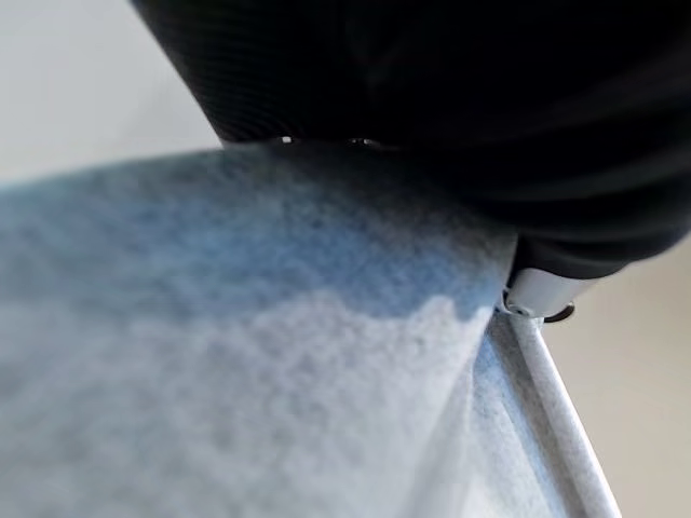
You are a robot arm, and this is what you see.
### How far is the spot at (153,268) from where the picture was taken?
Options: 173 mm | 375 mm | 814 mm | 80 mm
80 mm

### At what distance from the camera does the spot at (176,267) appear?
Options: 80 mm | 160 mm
80 mm

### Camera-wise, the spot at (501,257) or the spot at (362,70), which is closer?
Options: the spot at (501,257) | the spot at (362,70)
the spot at (362,70)

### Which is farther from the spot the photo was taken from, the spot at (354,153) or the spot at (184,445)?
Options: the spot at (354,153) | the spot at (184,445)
the spot at (354,153)

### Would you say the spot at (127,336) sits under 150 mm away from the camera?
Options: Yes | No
Yes

